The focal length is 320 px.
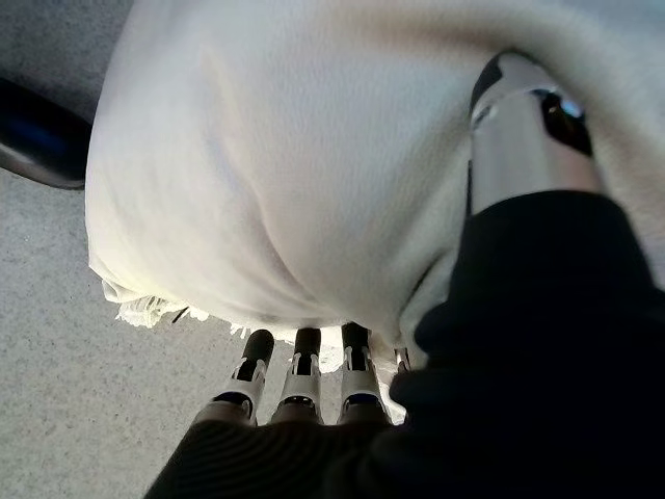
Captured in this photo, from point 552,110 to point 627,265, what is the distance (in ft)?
0.12

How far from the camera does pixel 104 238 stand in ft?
0.65

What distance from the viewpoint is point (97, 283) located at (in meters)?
0.29

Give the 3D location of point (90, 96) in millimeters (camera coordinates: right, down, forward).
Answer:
(-206, -137, 274)

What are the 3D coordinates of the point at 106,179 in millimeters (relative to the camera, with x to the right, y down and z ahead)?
(-123, -42, 176)

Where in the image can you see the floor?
(62, 343)

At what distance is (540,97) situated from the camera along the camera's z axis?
7.1cm

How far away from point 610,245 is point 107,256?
0.792 feet

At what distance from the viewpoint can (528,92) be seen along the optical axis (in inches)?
2.86

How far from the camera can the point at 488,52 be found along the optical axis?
3.36 inches

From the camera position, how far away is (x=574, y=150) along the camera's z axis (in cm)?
6.3

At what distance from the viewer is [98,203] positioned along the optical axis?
0.19m

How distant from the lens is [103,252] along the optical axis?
0.672 feet
